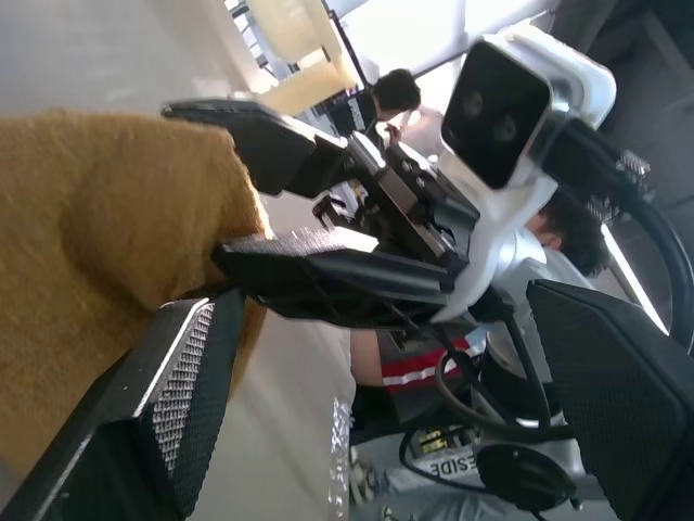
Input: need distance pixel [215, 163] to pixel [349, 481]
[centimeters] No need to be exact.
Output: 21
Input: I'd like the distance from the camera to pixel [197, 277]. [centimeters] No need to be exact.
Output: 10
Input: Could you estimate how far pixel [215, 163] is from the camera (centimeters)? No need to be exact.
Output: 9
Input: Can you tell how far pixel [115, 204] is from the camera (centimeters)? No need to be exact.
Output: 9
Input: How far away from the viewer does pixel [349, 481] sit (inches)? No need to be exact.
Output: 9
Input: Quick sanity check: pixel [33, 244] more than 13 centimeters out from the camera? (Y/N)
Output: N
